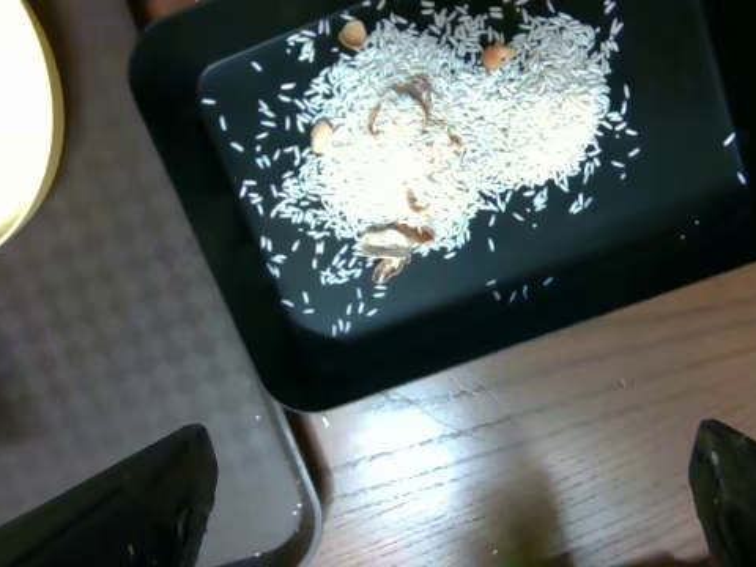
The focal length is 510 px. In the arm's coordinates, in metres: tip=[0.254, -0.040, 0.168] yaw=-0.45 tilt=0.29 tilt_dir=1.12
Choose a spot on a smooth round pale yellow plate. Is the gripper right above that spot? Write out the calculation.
Smooth round pale yellow plate: pixel (3, 123)
Going straight down, the gripper lands at: (444, 300)
Offset right in the picture ~ -0.223 m
Offset up in the picture ~ 0.089 m
Picture right, in the arm's axes = (cos(yaw), sin(yaw)) = (cos(-0.45), sin(-0.45)) = (0.900, -0.435)
Picture up, in the arm's axes = (-sin(yaw), cos(yaw)) = (0.435, 0.900)
Move = offset right * picture right + offset up * picture up = -0.223 * (0.900, -0.435) + 0.089 * (0.435, 0.900) = (-0.162, 0.177) m
Target = tip + move = (0.254, -0.040) + (-0.162, 0.177) = (0.092, 0.137) m
Length of the move = sqrt((-0.162)**2 + 0.177**2) = 0.240 m
Lined up (within 0.02 m)? 0.240 >= 0.02, so no
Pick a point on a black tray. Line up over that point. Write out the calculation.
Black tray: pixel (676, 222)
Going straight down, the gripper lands at: (444, 300)
Offset right in the picture ~ 0.120 m
Offset up in the picture ~ 0.042 m
Picture right, in the arm's axes = (cos(yaw), sin(yaw)) = (cos(-0.45), sin(-0.45)) = (0.900, -0.435)
Picture up, in the arm's axes = (-sin(yaw), cos(yaw)) = (0.435, 0.900)
Move = offset right * picture right + offset up * picture up = 0.120 * (0.900, -0.435) + 0.042 * (0.435, 0.900) = (0.126, -0.014) m
Target = tip + move = (0.254, -0.040) + (0.126, -0.014) = (0.380, -0.054) m
Length of the move = sqrt(0.126**2 + (-0.014)**2) = 0.127 m
Already lined up (within 0.02 m)? 0.127 >= 0.02, so no
